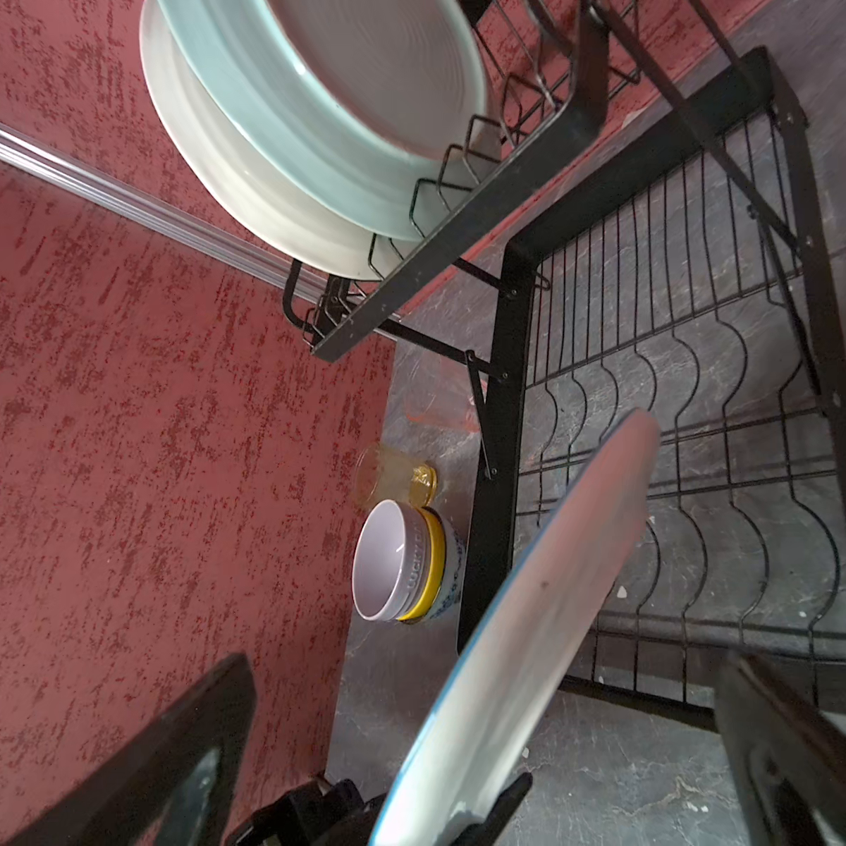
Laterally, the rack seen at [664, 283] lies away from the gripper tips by 159mm right.
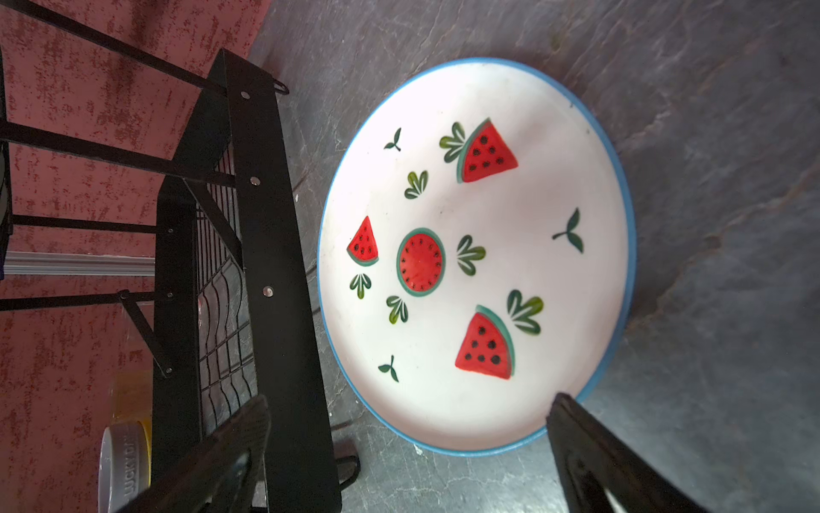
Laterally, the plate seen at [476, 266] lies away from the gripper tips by 42mm right.
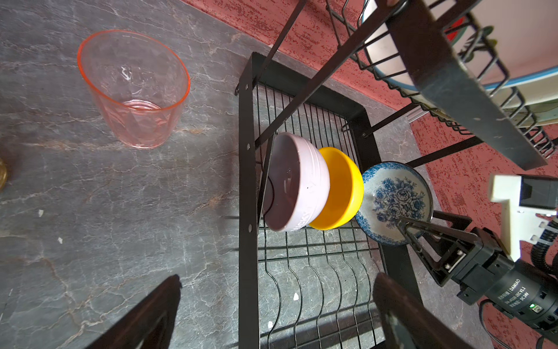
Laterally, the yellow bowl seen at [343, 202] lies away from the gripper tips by 86mm right.
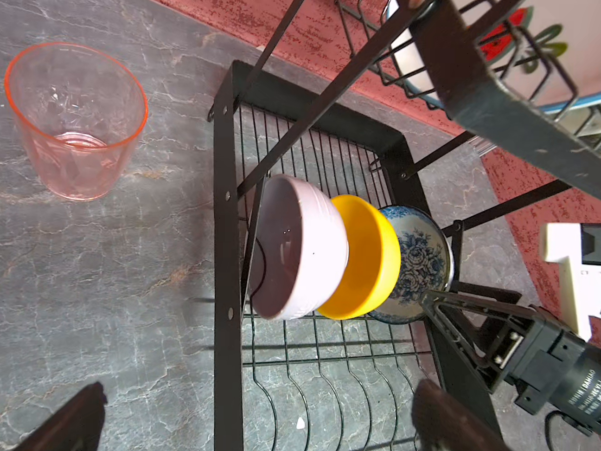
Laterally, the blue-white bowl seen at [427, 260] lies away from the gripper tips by 186mm right.
